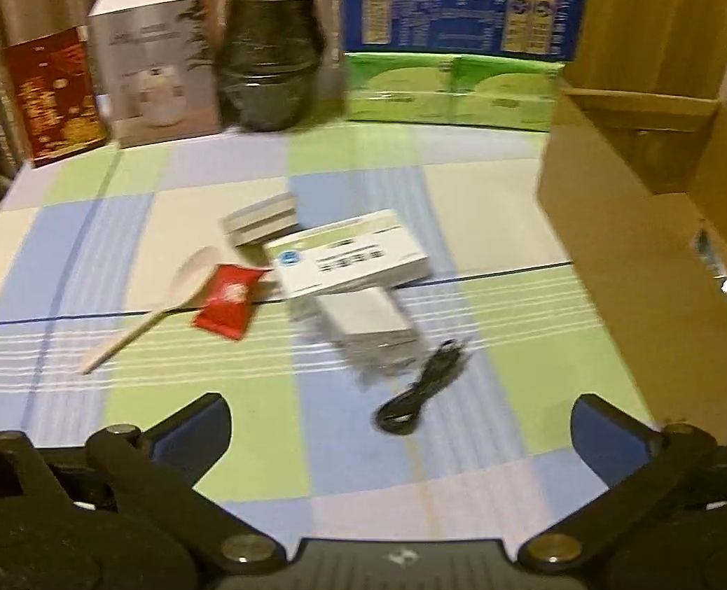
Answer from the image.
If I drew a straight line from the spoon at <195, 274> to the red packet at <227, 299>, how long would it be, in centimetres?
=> 4.6
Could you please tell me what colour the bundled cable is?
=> The bundled cable is black.
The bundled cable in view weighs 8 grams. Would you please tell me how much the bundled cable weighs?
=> 8 grams
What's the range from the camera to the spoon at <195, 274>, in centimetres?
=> 42.2
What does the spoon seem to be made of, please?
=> It seems to be wood.
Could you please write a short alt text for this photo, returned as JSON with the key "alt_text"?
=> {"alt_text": "Small boxes, a spoon, a red packet and a bundled black cable on a checked tablecloth, with a robotic gripper in the foreground."}
